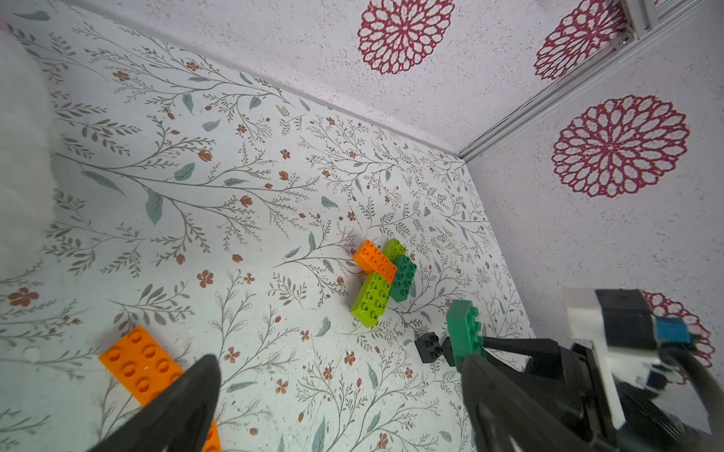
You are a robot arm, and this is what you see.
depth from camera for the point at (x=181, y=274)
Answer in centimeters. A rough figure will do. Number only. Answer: 26
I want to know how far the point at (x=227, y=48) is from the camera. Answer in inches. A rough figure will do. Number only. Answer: 17
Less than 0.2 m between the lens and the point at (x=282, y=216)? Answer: no
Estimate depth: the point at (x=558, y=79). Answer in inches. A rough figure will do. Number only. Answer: 25
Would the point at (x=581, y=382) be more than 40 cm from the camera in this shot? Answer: no
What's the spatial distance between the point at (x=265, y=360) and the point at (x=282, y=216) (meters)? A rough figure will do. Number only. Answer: 0.17
